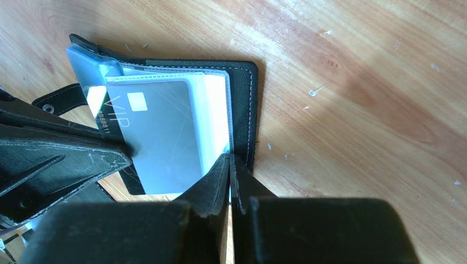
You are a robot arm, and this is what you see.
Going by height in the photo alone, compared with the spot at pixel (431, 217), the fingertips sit higher.
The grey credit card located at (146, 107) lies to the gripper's left.
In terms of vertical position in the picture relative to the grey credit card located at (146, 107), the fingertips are further down.
